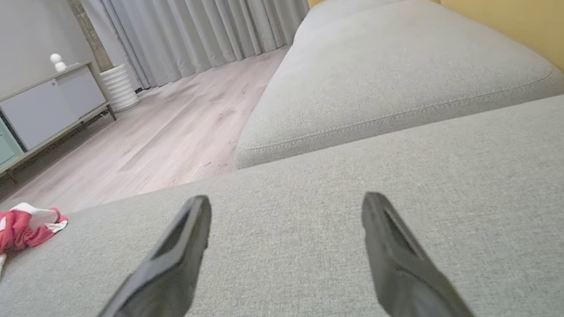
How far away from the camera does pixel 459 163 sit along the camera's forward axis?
332 mm

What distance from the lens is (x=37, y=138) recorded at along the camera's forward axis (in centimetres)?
233.9

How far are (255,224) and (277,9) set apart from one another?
3578 mm

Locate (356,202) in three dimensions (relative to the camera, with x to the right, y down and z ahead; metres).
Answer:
(0.063, 0.037, 0.321)

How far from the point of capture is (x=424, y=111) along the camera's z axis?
1.922 ft

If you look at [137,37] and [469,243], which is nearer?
[469,243]

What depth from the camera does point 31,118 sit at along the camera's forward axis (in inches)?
91.68

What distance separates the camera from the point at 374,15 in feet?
4.259

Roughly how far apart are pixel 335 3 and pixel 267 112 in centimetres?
158.8

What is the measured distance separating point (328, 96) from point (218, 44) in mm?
3365

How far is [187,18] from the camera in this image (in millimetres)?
3747

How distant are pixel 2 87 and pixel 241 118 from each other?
1823mm

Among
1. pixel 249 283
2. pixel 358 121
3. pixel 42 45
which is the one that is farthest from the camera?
pixel 42 45

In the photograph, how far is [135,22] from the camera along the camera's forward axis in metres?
3.818

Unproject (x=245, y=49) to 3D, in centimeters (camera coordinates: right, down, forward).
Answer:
(-36.2, -108.4, 379.9)

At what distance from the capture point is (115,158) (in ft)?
6.946

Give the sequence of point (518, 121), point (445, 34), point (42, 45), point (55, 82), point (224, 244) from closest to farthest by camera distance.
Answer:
point (224, 244) → point (518, 121) → point (445, 34) → point (55, 82) → point (42, 45)

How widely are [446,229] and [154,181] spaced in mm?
1521

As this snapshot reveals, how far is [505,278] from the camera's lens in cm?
21.4

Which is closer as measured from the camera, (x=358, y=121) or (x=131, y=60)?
(x=358, y=121)

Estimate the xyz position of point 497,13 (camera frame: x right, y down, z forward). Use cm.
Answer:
(48.7, -32.8, 85.9)

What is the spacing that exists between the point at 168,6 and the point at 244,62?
96.2 cm
